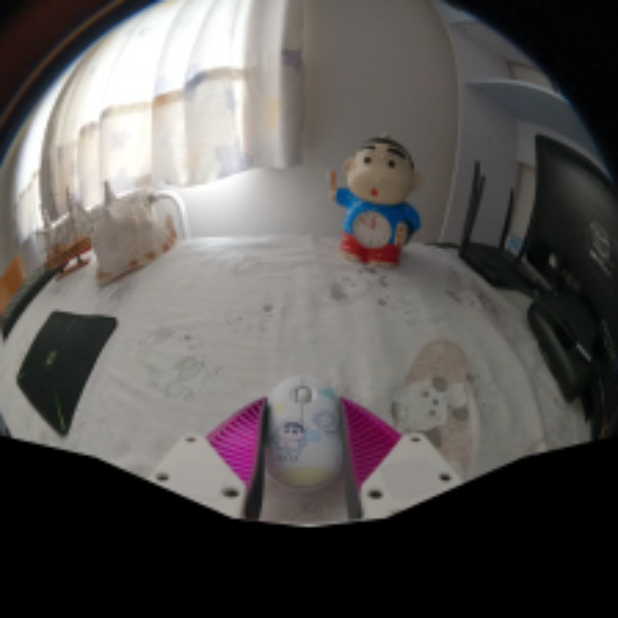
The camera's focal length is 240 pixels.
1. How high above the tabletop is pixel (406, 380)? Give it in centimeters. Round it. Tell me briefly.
Pixel (406, 380) is 0 centimeters above the tabletop.
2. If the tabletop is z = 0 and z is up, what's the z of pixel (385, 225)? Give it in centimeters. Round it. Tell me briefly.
Pixel (385, 225) is 8 centimeters above the tabletop.
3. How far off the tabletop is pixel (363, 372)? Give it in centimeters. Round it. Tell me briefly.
Pixel (363, 372) is 0 centimeters above the tabletop.
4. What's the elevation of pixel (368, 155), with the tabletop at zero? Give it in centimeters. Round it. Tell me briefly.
Pixel (368, 155) is 19 centimeters above the tabletop.
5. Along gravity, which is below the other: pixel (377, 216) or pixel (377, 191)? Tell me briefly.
Of pixel (377, 216) and pixel (377, 191), pixel (377, 216) is lower.
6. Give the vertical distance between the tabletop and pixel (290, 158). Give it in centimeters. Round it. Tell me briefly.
Measured up from the tabletop, pixel (290, 158) is at 16 centimeters.
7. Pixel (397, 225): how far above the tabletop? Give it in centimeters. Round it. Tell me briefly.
Measured up from the tabletop, pixel (397, 225) is at 8 centimeters.
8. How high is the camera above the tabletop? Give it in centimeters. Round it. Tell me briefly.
The camera is 20 centimeters above the tabletop.
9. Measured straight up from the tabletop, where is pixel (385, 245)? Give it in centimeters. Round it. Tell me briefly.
Relative to the tabletop, the height of pixel (385, 245) is 4 centimeters.
